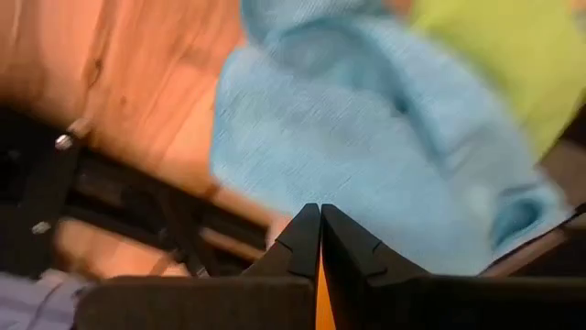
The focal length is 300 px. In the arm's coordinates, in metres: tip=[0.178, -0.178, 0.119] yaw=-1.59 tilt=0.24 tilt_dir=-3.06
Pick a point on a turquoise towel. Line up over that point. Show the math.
Turquoise towel: at (363, 126)
Going straight down, the gripper lands at: (312, 152)
Offset right in the image ≈ 0.027 m
Offset up in the image ≈ 0.011 m
Image right, in the arm's axes = (cos(yaw), sin(yaw)) = (cos(-1.59), sin(-1.59)) = (-0.019, -1.000)
Image up, in the arm's axes = (-sin(yaw), cos(yaw)) = (1.000, -0.019)
Move = offset right · image right + offset up · image up = 0.027 · (-0.019, -1.000) + 0.011 · (1.000, -0.019) = (0.010, -0.027) m
Target = tip + move = (0.178, -0.178) + (0.010, -0.027) = (0.188, -0.205) m
Length of the move = √(0.010² + (-0.027)²) = 0.029 m
Lined up before moving (within 0.02 m)? 0.029 ≥ 0.02, so no
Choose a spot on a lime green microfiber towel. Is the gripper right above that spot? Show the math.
Lime green microfiber towel: at (517, 37)
Going straight down, the gripper lands at: (312, 152)
Offset right in the image ≈ 0.103 m
Offset up in the image ≈ 0.050 m
Image right, in the arm's axes = (cos(yaw), sin(yaw)) = (cos(-1.59), sin(-1.59)) = (-0.019, -1.000)
Image up, in the arm's axes = (-sin(yaw), cos(yaw)) = (1.000, -0.019)
Move = offset right · image right + offset up · image up = 0.103 · (-0.019, -1.000) + 0.050 · (1.000, -0.019) = (0.048, -0.104) m
Target = tip + move = (0.178, -0.178) + (0.048, -0.104) = (0.226, -0.282) m
Length of the move = √(0.048² + (-0.104)²) = 0.115 m
Lined up (within 0.02 m)? 0.115 ≥ 0.02, so no
